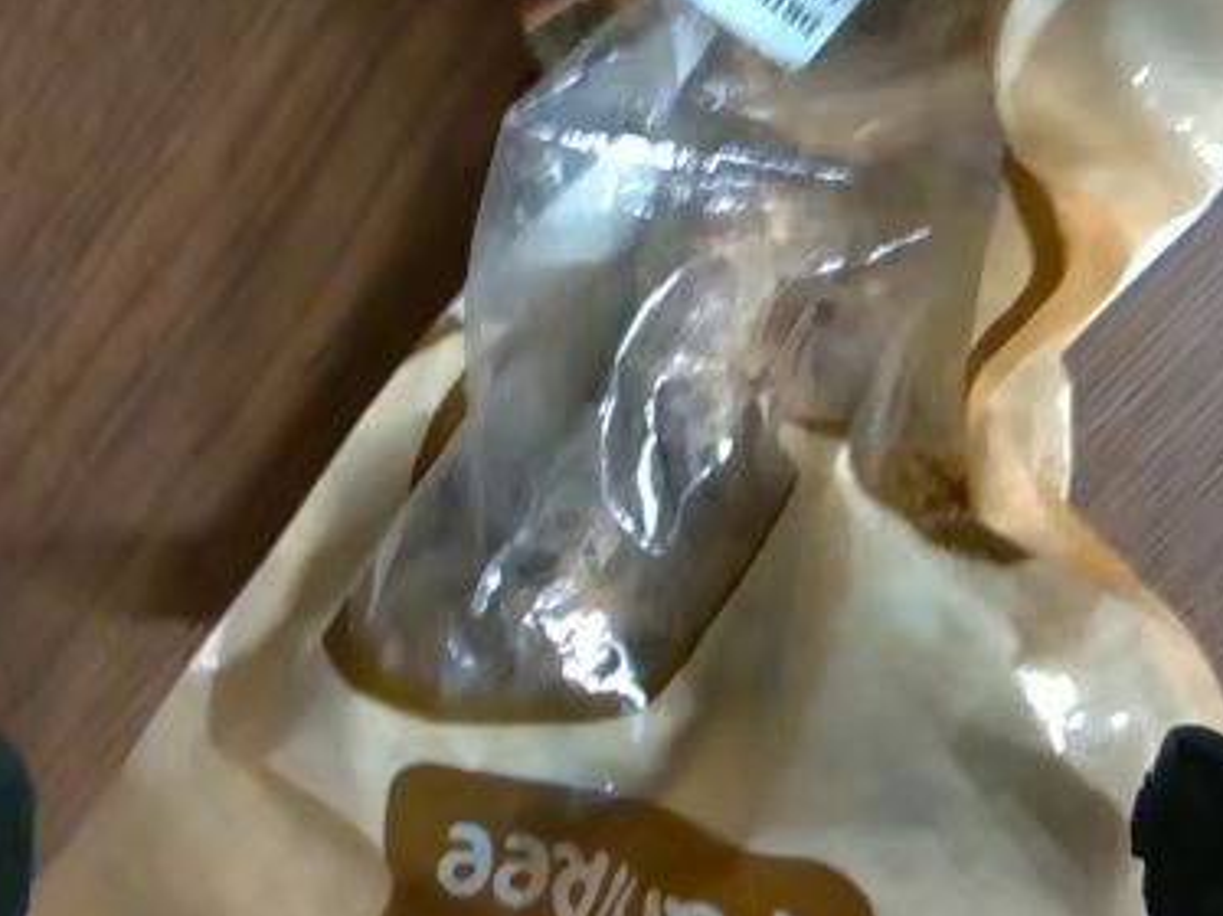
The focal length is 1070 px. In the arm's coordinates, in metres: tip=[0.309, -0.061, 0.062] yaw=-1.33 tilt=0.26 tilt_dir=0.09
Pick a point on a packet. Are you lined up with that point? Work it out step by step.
Packet: pixel (665, 714)
Spot straight below the gripper: (600, 632)
Gap right in the picture ≈ 0.008 m
Gap up in the picture ≈ -0.009 m
Picture right, in the arm's axes = (cos(yaw), sin(yaw)) = (cos(-1.33), sin(-1.33)) = (0.238, -0.971)
Picture up, in the arm's axes = (-sin(yaw), cos(yaw)) = (0.971, 0.238)
Move = gap right × picture right + gap up × picture up = 0.008 × (0.238, -0.971) + (-0.009) × (0.971, 0.238) = (-0.007, -0.010) m
Target = tip + move = (0.309, -0.061) + (-0.007, -0.010) = (0.302, -0.071) m
Length of the move = √((-0.007)² + (-0.010)²) = 0.012 m
Lined up (within 0.02 m)? 0.012 < 0.02, so yes
